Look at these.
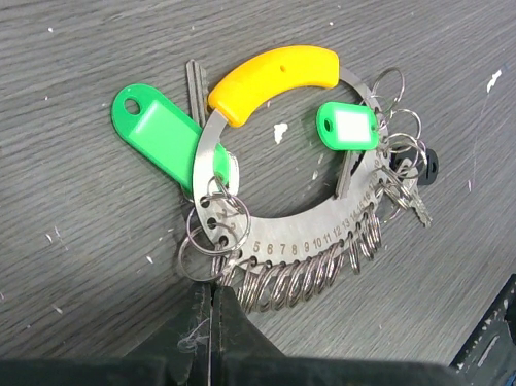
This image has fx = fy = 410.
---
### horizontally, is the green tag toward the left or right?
Left.

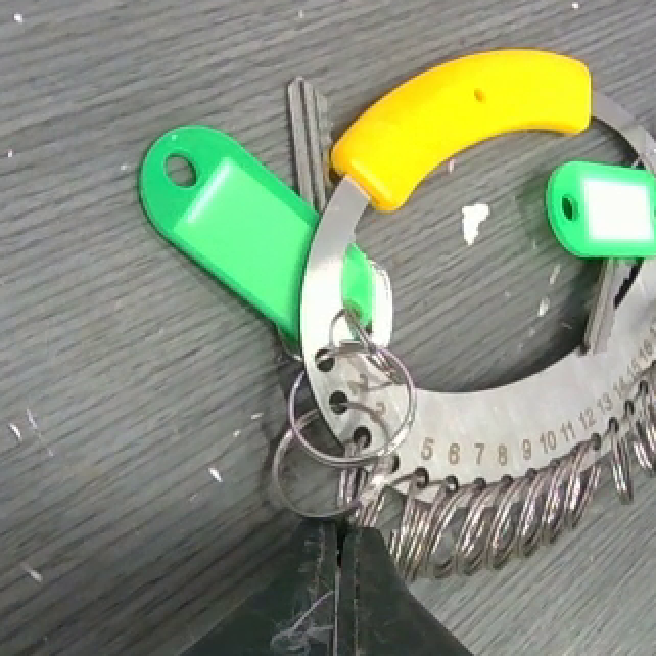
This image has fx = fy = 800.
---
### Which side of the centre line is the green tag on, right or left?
Left.

